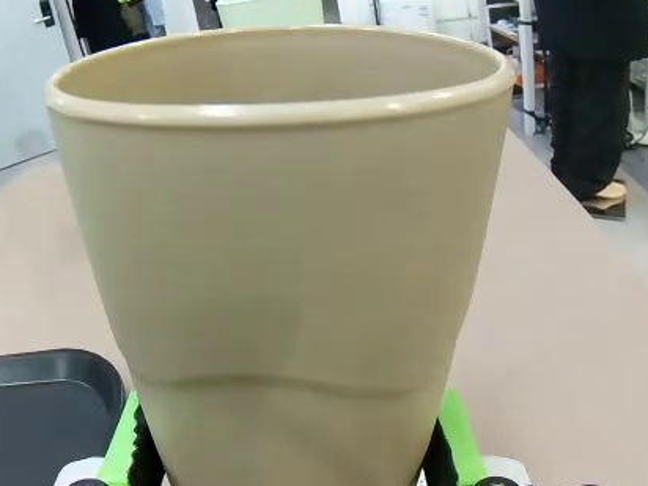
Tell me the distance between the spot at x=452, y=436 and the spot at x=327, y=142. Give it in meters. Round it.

Around 0.08 m.

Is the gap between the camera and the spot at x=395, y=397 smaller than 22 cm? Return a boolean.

true

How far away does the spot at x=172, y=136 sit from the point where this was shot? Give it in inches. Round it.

It's about 2 in away.

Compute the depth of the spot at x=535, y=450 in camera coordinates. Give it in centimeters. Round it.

Maybe 21 cm.

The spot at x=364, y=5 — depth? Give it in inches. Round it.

Roughly 144 in from the viewpoint.

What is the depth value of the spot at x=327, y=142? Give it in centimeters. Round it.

Approximately 6 cm.

